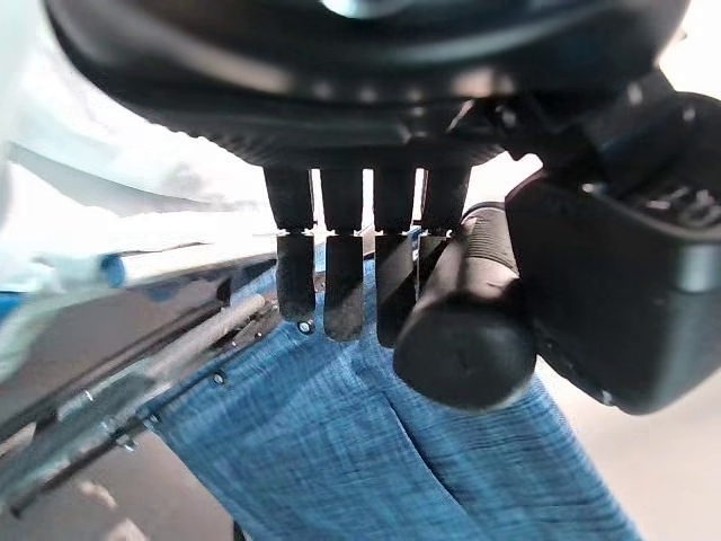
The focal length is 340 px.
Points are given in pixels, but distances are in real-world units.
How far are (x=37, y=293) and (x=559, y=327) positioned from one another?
8.62 inches

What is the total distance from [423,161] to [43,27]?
0.180m

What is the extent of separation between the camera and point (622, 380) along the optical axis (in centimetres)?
6.1

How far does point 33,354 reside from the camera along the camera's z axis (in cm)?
18.7

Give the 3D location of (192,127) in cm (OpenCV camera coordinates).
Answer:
(-3.2, -2.7, 5.9)

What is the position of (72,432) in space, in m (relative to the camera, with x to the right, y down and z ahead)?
(-0.223, 0.109, 0.248)

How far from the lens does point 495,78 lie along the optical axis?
4.7cm

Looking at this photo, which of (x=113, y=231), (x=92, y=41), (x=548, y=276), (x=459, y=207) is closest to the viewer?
(x=92, y=41)

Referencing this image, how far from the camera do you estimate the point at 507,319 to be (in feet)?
0.220

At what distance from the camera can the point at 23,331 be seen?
0.171 m

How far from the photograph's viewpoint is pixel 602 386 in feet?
0.217

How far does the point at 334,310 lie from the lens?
0.429 feet

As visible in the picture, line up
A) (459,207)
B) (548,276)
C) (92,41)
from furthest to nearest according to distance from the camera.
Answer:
(459,207) > (548,276) > (92,41)

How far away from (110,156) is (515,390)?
222 millimetres

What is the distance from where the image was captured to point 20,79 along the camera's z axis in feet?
0.470

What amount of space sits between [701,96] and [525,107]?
0.90 inches

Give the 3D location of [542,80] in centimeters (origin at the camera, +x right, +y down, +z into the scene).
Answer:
(2.3, -2.8, 4.7)

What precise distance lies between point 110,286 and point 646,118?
21.8 centimetres

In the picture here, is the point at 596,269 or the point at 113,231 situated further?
the point at 113,231

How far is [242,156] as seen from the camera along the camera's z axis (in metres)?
0.078

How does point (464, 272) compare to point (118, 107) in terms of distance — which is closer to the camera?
point (464, 272)

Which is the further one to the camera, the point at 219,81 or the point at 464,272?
the point at 464,272

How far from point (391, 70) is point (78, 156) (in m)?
0.201
